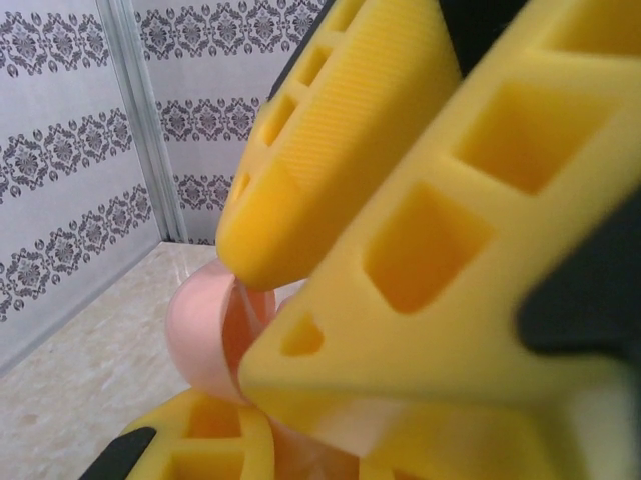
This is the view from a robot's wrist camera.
When point [261, 428] and point [145, 289] are compared by distance to the camera, the closer is point [261, 428].
Point [145, 340] sits 49 cm from the camera.
Relative to the camera, point [96, 178] sits at a depth of 61 cm.
Depth comparison of point [17, 443] and point [54, 230]: the farther is point [54, 230].
The camera sees point [93, 46] at a depth of 59 cm.
The segment joining point [93, 46] and point [96, 178] has a length of 20 cm.
